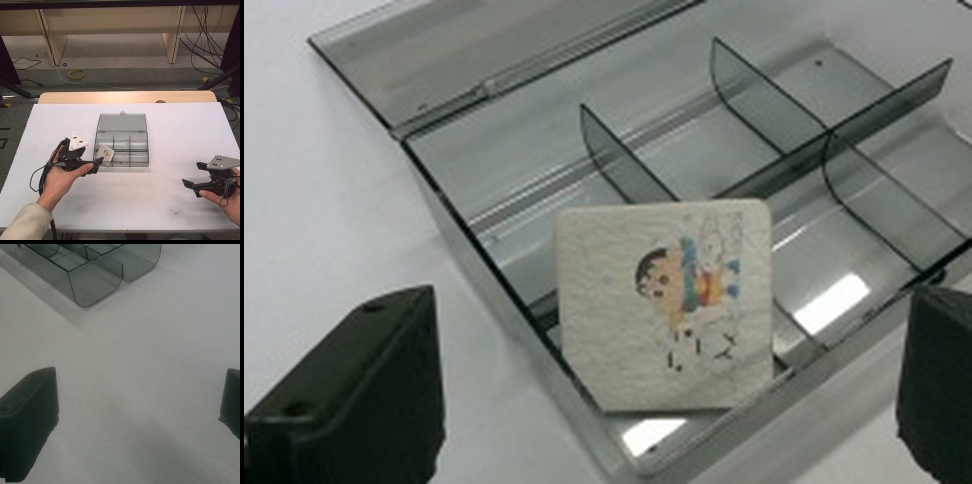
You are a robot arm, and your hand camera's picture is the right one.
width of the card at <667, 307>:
6 centimeters
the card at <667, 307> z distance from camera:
18 centimeters
